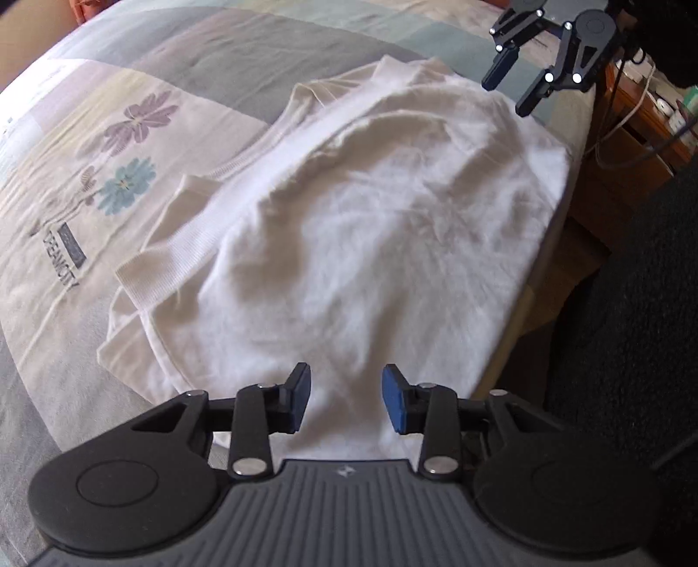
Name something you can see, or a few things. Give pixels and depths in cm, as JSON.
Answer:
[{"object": "bed", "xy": [183, 57], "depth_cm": 39.4}, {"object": "white T-shirt", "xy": [371, 244], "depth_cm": 23.4}]

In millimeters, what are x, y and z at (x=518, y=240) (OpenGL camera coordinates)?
(149, 46, -248)

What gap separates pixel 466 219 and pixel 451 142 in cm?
8.6

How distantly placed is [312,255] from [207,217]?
0.332ft

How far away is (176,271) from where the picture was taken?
0.752ft

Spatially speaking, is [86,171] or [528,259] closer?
[528,259]

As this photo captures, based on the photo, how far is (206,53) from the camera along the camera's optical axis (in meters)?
0.394

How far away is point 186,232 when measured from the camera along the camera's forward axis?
248 millimetres

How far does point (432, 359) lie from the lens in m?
0.211

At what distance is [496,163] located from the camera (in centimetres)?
27.3

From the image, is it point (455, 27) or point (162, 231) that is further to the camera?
point (455, 27)

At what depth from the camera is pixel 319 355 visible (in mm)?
207

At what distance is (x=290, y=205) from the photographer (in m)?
0.248

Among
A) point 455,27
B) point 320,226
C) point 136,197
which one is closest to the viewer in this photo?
point 320,226

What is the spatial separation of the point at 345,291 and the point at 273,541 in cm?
18.8

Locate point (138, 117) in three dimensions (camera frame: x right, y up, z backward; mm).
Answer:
(-281, 240, -327)

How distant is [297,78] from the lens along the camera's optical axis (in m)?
0.353

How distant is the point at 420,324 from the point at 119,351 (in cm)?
23.1
